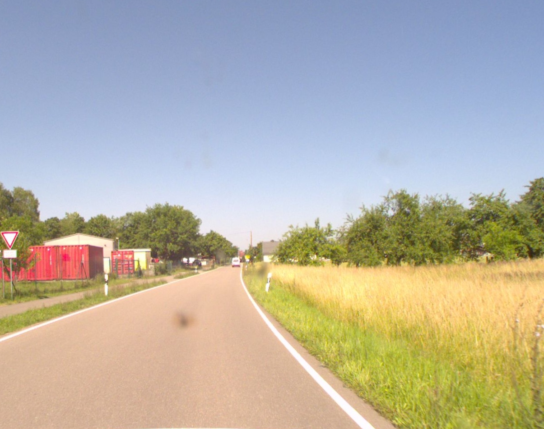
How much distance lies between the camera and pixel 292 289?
21.4 m

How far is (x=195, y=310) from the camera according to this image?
525 inches

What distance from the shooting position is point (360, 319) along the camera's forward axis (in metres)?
11.2

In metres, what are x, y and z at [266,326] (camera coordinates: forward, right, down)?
(10.12, -0.17, 2.57)

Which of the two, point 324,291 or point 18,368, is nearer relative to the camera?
point 18,368

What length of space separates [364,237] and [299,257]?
24.5ft

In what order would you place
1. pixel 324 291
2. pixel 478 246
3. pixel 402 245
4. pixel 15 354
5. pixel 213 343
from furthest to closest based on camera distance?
pixel 478 246, pixel 402 245, pixel 324 291, pixel 213 343, pixel 15 354

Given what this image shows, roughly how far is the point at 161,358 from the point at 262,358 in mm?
1581

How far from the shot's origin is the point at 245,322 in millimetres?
10810

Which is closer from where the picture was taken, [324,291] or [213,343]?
[213,343]

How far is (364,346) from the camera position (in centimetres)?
709

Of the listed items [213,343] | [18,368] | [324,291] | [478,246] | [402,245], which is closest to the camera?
[18,368]

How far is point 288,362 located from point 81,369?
305 cm

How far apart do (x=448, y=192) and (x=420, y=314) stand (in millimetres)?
50984

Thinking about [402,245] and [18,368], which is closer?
[18,368]

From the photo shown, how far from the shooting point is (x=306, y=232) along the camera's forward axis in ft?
146

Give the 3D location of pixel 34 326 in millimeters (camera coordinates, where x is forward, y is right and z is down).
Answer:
(9633, -5839, 2687)

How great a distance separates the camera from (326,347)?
744 cm

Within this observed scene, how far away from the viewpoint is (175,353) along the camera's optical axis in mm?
6865

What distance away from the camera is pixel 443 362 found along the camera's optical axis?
6.92m

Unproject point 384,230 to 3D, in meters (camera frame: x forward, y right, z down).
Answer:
(42.28, 9.54, 1.59)

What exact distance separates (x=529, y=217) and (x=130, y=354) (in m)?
48.3

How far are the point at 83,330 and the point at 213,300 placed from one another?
840 centimetres
